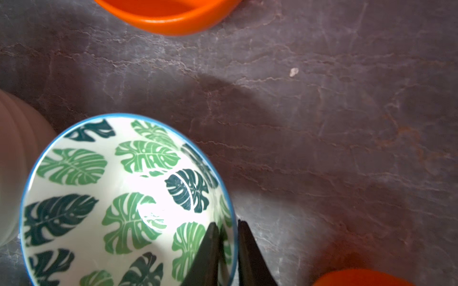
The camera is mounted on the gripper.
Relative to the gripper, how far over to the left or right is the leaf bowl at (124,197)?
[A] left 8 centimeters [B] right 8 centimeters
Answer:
A
